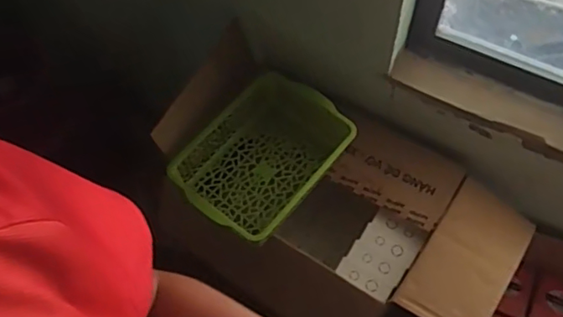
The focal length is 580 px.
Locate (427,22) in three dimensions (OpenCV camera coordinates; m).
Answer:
(0.254, -0.237, 1.012)

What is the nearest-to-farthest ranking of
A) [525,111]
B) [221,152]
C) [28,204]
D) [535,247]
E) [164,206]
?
[28,204]
[525,111]
[221,152]
[535,247]
[164,206]

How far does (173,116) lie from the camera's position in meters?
1.02

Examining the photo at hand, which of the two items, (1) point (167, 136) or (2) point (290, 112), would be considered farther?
(2) point (290, 112)

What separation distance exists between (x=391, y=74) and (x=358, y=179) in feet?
0.68

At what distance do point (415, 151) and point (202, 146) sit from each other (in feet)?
1.32

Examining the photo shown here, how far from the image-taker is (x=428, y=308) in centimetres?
97.4

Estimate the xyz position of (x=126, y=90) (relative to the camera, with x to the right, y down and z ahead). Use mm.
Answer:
(-376, -166, 1414)

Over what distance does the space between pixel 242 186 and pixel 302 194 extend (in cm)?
14.0

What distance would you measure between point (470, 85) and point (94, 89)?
2.813ft

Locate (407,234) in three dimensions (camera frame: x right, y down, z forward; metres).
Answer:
(0.230, 0.139, 1.063)

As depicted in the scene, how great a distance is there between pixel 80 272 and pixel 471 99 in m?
0.85

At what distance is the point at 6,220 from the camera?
0.26 meters

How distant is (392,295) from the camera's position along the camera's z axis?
39.26 inches

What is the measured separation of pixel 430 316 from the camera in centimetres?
96.6

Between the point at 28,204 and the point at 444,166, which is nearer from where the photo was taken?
the point at 28,204

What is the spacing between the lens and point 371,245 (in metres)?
1.07

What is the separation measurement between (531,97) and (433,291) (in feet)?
1.24

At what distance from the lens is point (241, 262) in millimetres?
1074

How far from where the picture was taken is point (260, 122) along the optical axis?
3.757 ft

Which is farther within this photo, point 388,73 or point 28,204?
point 388,73

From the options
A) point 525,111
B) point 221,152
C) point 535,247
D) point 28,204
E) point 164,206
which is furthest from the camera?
point 164,206

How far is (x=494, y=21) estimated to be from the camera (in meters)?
0.98
